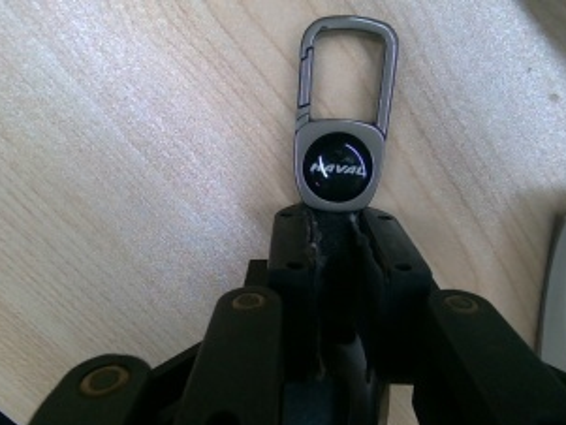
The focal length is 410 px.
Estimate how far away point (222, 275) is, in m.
0.109
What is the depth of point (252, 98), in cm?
9.6
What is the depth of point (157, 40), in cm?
9.2
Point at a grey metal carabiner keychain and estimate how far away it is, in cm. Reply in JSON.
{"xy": [339, 145], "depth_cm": 7.9}
